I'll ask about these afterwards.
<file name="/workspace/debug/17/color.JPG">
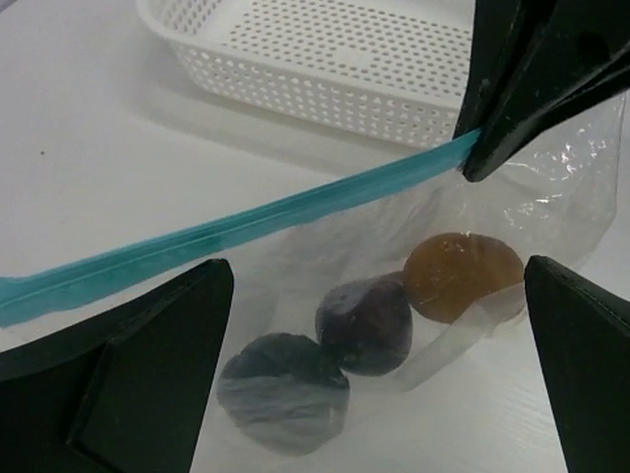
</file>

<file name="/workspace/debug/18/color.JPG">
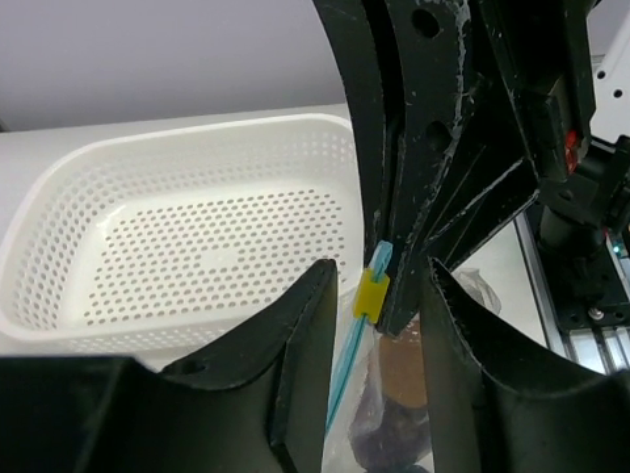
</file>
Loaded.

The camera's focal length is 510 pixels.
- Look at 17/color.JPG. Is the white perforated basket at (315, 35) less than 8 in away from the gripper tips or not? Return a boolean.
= False
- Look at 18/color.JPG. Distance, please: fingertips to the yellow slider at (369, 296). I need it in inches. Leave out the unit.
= 0.6
